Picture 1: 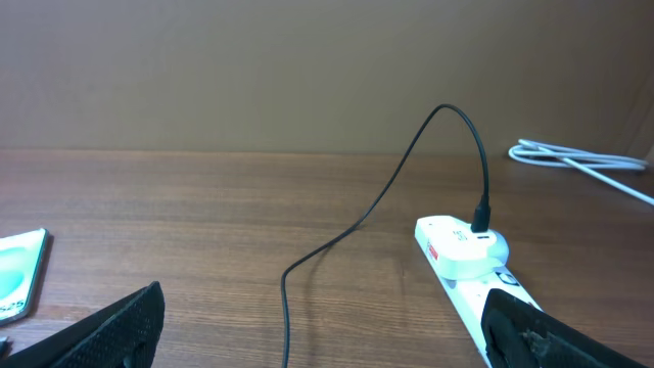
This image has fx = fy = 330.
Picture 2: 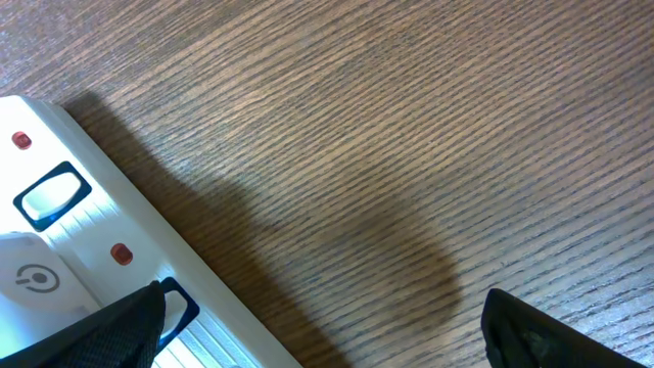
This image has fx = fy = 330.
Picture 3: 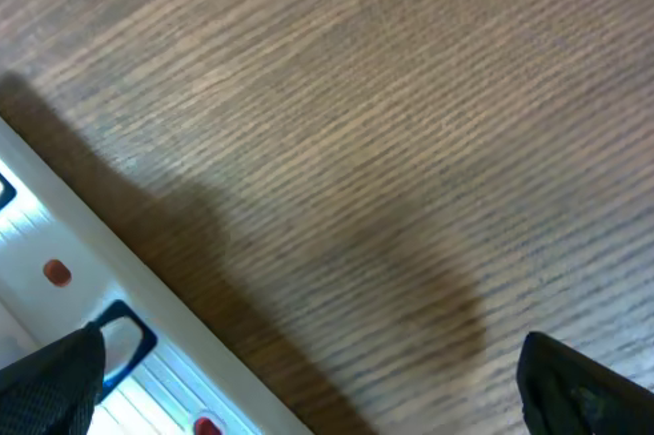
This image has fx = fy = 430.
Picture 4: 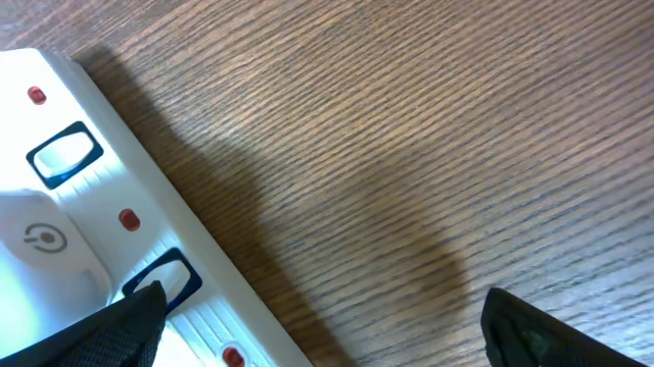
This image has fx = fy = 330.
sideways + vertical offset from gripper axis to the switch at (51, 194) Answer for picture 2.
left 9.1 cm and up 2.2 cm

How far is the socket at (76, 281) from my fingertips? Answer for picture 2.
around 7.5 cm

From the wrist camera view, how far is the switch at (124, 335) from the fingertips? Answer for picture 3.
around 4.6 cm

